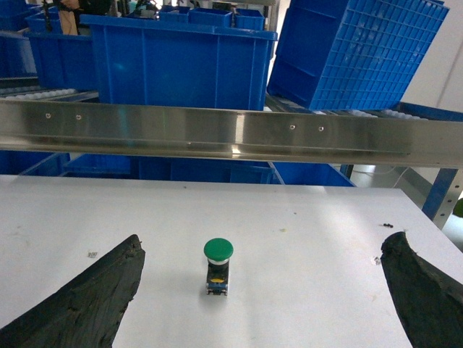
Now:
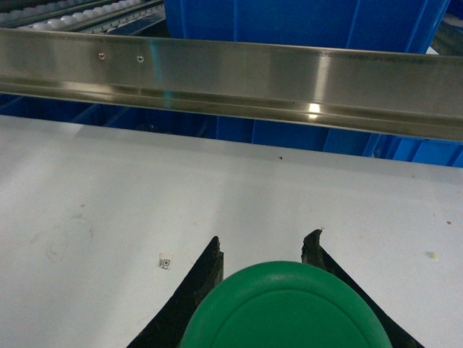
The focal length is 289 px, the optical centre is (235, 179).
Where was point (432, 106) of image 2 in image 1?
[268, 140]
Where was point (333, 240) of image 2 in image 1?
[221, 229]
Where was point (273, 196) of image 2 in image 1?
[179, 209]
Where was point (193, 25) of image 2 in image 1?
[117, 96]
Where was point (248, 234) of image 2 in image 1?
[159, 231]
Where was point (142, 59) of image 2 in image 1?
[79, 117]
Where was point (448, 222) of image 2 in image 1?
[295, 213]
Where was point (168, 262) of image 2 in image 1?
[95, 253]
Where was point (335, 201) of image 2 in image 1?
[222, 208]
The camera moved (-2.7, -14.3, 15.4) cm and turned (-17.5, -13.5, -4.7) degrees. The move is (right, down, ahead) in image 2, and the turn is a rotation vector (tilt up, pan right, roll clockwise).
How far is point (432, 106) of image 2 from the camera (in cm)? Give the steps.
Same point in image 1: (268, 140)
Lens distortion: small
Corrected for the turn = (268, 140) rotated by (17.5, 13.5, 4.7) degrees = (355, 44)
Parallax in x = 355 - 432 = -77 px
Pixels from centre = 355 - 235 = 120 px
Depth = (focal length · move right - pixels from centre · move ahead) / parallax = (289 · (-2.7) - 120 · 15.4) / (-77) = (-780.3 - 1848) / (-77) = -2628.3 / (-77) = 34.1 cm
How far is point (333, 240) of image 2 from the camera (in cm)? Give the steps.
Same point in image 1: (221, 229)
Lens distortion: small
Corrected for the turn = (221, 229) rotated by (17.5, 13.5, 4.7) degrees = (290, 141)
Parallax in y = 141 - 240 = -99 px
Pixels from centre = 141 - 179 = -38 px
Depth = (focal length · move down - pixels from centre · move ahead) / parallax = (289 · (-14.3) - (-38) · 15.4) / (-99) = (-4132.7 - (-585.2)) / (-99) = -3547.5 / (-99) = 35.8 cm
